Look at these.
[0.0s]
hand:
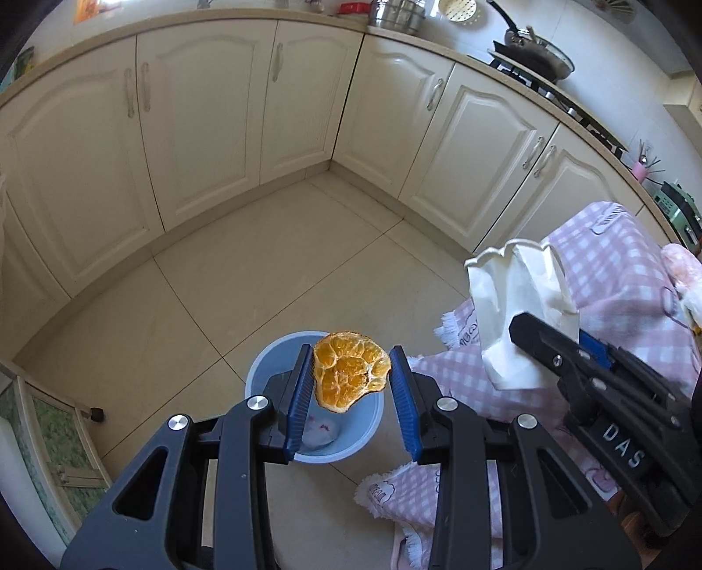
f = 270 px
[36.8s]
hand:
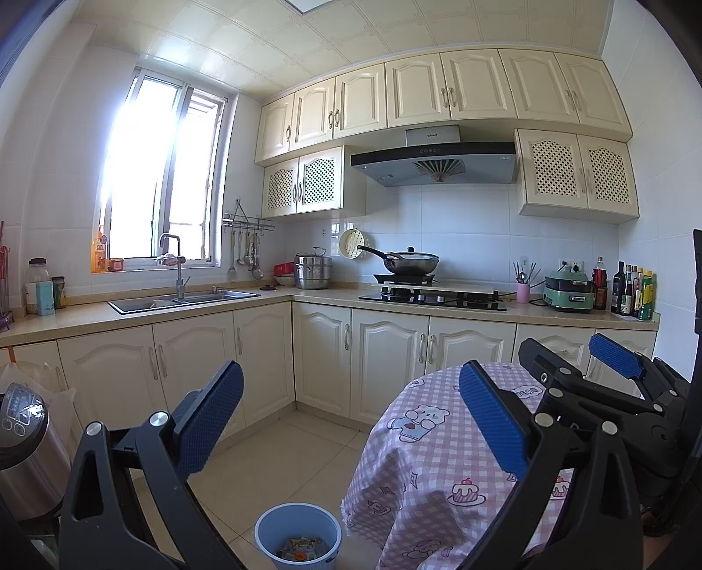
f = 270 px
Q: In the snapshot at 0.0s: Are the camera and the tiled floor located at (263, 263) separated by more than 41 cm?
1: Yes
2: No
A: 1
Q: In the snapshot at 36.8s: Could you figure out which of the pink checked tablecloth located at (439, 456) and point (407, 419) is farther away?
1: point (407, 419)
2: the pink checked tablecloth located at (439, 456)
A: 1
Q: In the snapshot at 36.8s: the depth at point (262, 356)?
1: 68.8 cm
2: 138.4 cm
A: 2
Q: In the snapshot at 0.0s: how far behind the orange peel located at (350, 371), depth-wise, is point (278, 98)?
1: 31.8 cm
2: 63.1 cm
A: 2
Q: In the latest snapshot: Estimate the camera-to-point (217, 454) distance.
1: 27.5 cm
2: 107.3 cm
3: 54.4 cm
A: 2
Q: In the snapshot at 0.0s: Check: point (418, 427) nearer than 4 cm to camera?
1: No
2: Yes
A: 1
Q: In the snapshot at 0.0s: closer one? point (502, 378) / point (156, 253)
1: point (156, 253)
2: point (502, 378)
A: 2
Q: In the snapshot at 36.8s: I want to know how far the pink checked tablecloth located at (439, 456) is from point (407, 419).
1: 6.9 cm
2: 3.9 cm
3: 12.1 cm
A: 3
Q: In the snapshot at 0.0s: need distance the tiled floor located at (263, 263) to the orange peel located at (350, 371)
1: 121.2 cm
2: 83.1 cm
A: 2
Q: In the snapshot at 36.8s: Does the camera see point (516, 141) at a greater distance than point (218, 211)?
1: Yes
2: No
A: 2
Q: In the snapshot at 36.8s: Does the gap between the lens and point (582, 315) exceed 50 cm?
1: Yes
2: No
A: 1
